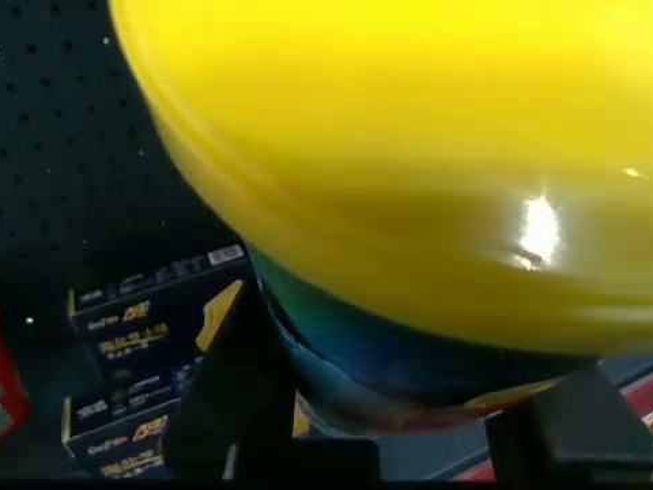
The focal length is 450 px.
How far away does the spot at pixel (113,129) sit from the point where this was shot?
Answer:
37.1cm
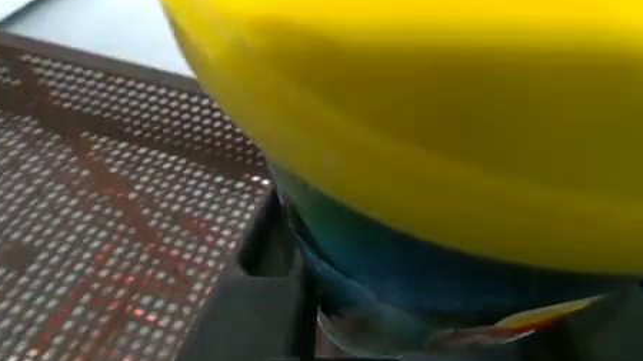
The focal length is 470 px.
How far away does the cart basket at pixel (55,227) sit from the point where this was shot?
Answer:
42.2cm
